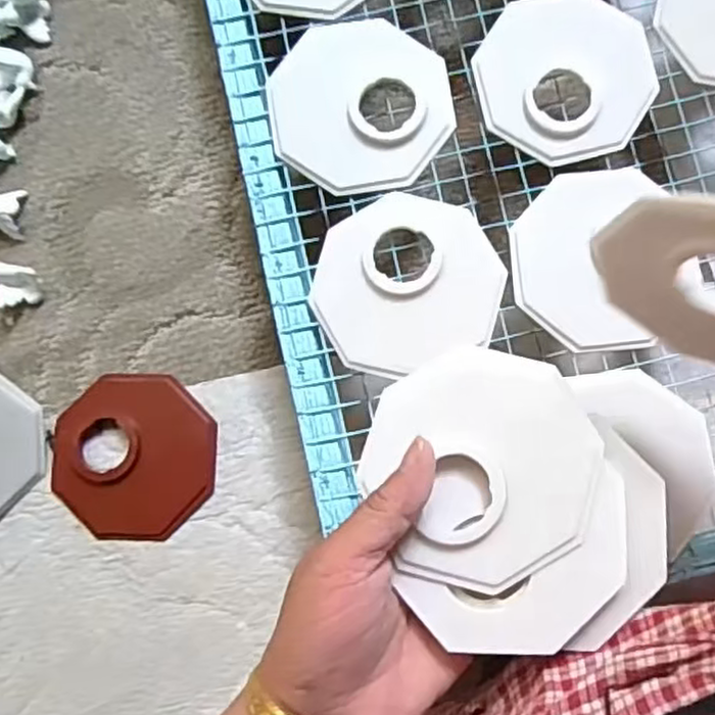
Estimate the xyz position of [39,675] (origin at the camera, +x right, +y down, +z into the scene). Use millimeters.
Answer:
(-190, 197, 470)

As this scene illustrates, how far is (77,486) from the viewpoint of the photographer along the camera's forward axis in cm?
47.8

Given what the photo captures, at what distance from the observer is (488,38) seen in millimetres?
408

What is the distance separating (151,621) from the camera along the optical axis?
461 mm

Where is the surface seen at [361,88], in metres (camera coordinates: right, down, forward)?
(0.006, -0.151, 0.411)

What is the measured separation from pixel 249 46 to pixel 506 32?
0.149 m

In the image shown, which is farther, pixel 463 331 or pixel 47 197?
pixel 47 197

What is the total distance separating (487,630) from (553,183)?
0.797 ft

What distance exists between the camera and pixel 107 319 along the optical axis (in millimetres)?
492

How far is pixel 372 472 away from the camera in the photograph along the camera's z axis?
31.1 cm

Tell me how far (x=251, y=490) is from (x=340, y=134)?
220 millimetres

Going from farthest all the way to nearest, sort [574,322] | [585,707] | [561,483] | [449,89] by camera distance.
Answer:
[449,89], [574,322], [561,483], [585,707]

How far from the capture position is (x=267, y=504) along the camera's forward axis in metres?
0.453

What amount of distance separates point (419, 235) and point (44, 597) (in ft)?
1.063

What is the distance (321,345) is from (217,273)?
117 millimetres

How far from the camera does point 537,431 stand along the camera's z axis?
11.72 inches

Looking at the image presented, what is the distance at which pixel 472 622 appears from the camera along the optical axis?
0.940ft

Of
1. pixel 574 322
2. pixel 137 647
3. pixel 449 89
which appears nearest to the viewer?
pixel 574 322

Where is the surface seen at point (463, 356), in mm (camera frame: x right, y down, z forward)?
(50, 0, 319)

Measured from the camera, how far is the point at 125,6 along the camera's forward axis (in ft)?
1.708

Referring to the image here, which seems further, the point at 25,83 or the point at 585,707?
the point at 25,83

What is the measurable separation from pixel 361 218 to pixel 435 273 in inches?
2.08

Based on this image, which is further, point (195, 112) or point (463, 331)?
point (195, 112)
